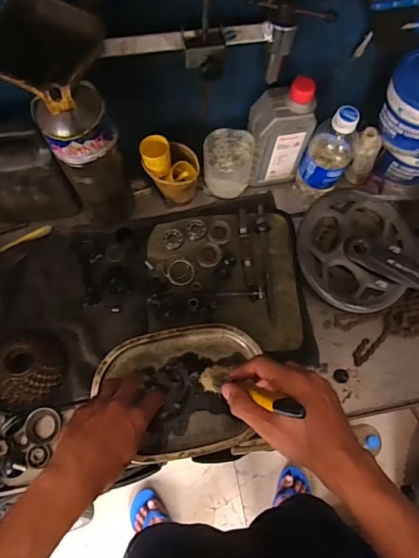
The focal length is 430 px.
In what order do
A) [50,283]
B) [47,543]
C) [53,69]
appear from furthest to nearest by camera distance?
[50,283]
[53,69]
[47,543]

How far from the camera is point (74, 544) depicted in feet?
4.019

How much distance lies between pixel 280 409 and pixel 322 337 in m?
0.226

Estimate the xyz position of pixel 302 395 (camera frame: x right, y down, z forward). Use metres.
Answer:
(0.089, 0.111, 0.412)

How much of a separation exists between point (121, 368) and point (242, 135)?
0.364m

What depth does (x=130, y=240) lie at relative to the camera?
0.635 meters

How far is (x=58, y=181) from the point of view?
22.17 inches

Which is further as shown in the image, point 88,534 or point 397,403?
point 88,534

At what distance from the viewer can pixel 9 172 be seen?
524 mm

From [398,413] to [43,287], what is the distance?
1.191 meters

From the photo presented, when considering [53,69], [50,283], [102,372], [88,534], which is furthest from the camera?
[88,534]

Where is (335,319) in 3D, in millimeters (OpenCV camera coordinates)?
(179, 58, 615)

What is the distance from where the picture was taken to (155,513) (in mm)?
1232

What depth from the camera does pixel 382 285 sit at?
0.618 m

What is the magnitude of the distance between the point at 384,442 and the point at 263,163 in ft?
3.601

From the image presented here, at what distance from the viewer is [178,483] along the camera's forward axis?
50.67 inches

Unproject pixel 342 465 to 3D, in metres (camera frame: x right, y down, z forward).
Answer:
(0.121, 0.170, 0.392)

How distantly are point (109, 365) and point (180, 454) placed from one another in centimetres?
14.3

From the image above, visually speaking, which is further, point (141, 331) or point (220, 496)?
point (220, 496)

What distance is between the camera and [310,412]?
1.340ft

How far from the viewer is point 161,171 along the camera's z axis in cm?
59.2

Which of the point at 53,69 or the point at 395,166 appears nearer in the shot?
the point at 53,69

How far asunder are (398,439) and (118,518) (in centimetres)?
87.7
